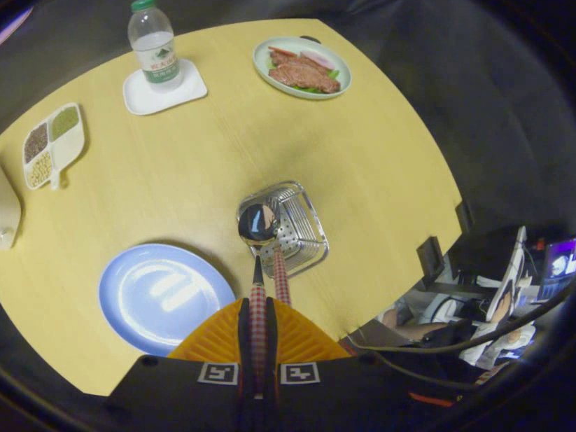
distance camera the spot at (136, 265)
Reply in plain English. Approximately 26.2 cm.
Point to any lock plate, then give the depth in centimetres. I can't tell, because I don't see any lock plate.
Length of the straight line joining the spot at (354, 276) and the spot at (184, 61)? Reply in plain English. 54.7 cm or so.
